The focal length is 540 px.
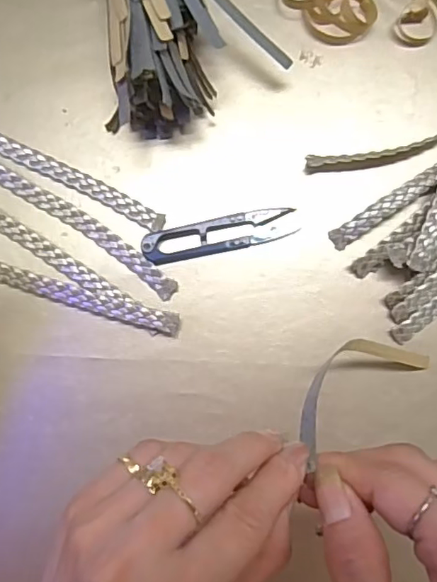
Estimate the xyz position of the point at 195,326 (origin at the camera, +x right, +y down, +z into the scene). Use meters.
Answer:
(-0.015, 0.023, 0.351)

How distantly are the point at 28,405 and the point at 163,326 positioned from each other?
0.101 m

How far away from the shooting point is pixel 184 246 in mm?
351

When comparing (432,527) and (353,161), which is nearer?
(432,527)

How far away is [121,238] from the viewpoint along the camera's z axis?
351 mm

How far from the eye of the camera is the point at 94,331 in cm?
35.0

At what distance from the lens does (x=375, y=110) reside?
0.365m

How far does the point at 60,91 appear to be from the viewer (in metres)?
0.365

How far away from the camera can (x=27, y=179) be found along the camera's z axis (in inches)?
13.94

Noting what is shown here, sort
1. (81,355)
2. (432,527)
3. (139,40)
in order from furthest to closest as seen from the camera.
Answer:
(81,355) → (139,40) → (432,527)

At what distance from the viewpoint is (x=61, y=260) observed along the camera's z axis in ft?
1.150

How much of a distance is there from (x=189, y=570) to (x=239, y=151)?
0.891 ft

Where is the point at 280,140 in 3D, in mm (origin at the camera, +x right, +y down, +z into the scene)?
(42, -103, 367)

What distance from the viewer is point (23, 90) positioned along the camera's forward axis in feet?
1.195

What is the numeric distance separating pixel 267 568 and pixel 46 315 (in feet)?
0.716

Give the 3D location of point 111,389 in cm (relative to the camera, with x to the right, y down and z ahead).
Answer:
(-6.9, 6.3, 34.7)

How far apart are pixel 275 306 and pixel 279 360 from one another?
35 millimetres

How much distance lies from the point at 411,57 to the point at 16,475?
38.1cm

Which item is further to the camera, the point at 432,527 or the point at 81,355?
the point at 81,355

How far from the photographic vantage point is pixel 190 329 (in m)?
0.350

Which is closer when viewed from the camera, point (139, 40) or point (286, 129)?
point (139, 40)

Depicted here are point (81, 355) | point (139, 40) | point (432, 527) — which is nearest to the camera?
point (432, 527)

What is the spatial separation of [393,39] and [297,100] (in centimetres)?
7.9
